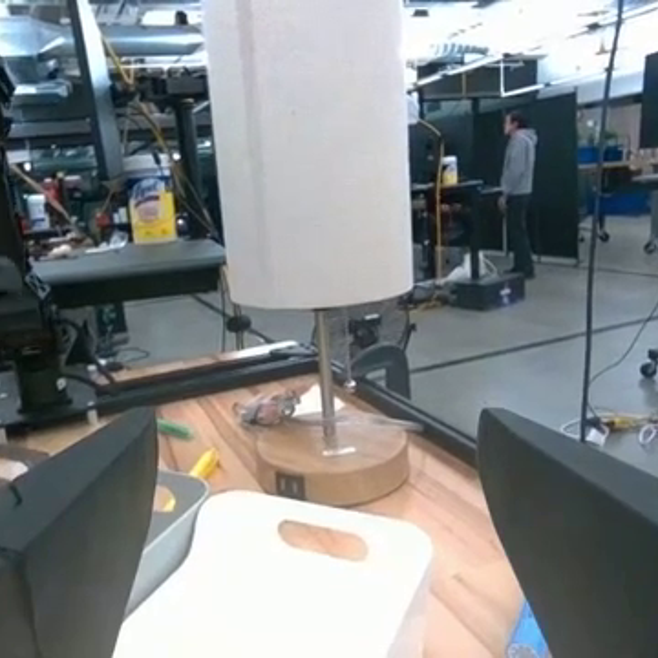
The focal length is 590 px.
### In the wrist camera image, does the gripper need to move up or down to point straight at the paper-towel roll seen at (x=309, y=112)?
up

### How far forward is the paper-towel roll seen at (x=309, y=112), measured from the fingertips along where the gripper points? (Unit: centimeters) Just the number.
32.7

